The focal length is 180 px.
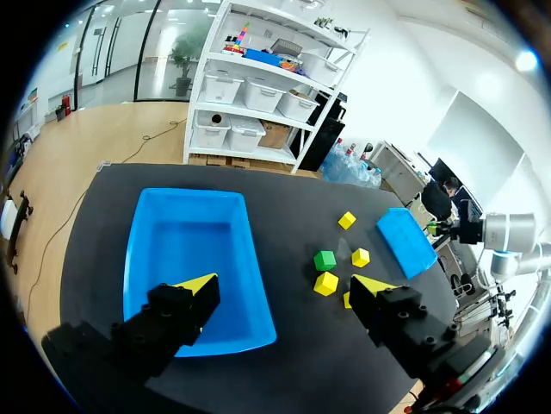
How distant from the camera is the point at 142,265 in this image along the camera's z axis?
0.19m

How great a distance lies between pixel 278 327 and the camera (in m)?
0.24

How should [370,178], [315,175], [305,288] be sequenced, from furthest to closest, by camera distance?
1. [315,175]
2. [370,178]
3. [305,288]

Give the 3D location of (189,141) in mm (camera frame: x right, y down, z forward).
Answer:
(-781, -573, 1286)

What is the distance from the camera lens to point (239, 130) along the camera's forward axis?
4.457 feet

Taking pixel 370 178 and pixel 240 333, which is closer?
pixel 240 333

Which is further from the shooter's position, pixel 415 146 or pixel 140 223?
pixel 415 146

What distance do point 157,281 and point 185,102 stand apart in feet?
10.03

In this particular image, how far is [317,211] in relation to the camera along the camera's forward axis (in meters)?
0.46

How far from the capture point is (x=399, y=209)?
1.712ft

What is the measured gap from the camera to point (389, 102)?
1.87 meters

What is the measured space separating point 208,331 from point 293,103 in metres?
1.56

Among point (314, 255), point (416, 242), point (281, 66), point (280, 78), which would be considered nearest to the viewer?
point (314, 255)

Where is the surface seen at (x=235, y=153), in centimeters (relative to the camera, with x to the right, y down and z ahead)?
(-42.8, -51.1, 151.2)

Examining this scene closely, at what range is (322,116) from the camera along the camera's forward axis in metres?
1.49

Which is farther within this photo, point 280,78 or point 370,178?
point 370,178

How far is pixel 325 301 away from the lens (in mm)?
299

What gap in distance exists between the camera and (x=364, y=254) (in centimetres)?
37.9

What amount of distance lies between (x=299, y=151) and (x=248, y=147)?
0.60 metres

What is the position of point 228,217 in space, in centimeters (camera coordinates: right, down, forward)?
(-10.0, 1.2, 31.8)

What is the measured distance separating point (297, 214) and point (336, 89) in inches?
56.10

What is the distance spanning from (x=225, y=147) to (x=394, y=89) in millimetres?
2330

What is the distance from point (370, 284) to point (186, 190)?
0.885 ft
